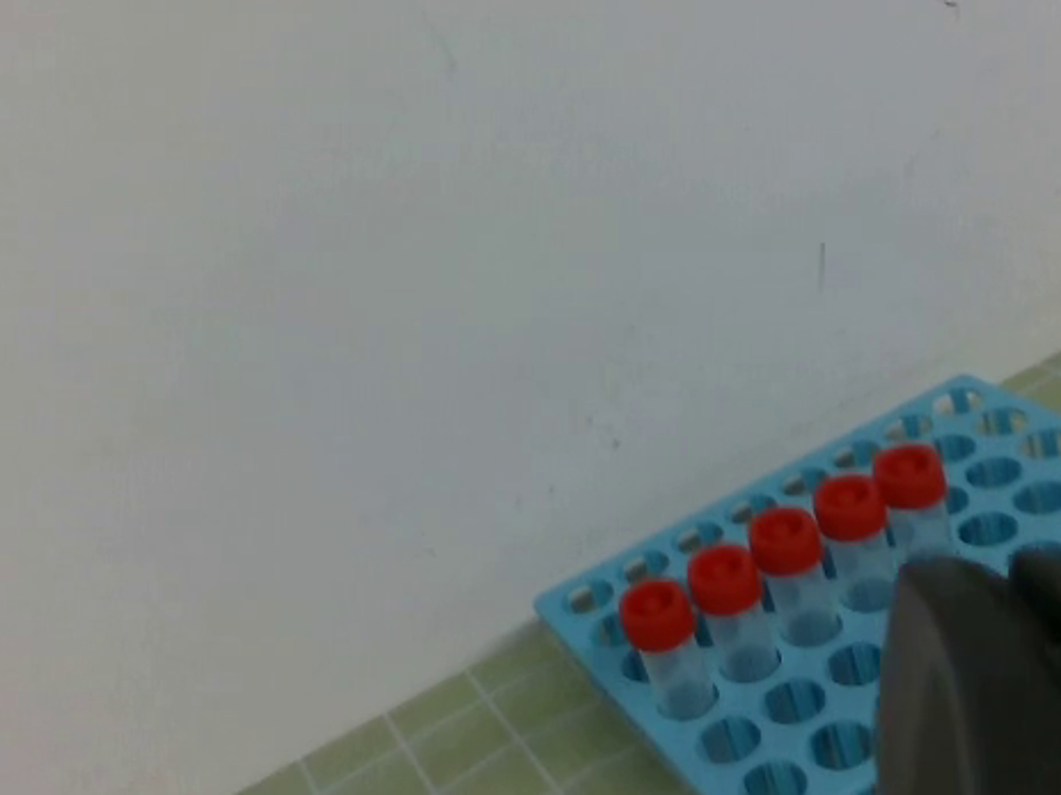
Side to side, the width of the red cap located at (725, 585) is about 1.1 in.
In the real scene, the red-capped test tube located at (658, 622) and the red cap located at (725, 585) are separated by 1.3 in, point to point.
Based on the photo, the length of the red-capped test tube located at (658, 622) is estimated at 2.5 in.
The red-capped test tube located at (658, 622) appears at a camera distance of 23.2 in.
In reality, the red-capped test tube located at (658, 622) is 0.9 in wide.
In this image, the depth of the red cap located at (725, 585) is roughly 23.4 in.
